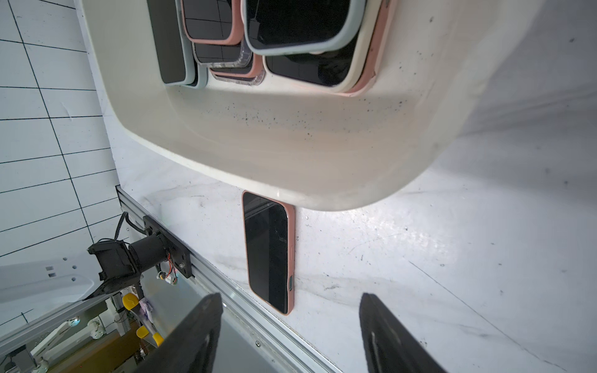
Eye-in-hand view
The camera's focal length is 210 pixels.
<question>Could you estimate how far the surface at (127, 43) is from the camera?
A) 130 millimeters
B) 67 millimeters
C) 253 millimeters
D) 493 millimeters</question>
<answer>C)</answer>
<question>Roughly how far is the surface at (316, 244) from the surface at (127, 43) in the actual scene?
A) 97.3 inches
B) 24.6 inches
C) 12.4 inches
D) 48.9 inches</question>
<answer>C)</answer>
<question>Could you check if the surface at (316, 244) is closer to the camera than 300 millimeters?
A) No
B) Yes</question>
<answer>B)</answer>
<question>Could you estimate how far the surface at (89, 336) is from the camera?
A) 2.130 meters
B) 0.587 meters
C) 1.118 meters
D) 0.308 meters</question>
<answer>C)</answer>
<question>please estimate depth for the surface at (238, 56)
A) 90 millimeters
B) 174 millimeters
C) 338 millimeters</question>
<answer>B)</answer>
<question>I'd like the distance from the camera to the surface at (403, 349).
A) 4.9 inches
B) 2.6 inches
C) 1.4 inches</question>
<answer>B)</answer>
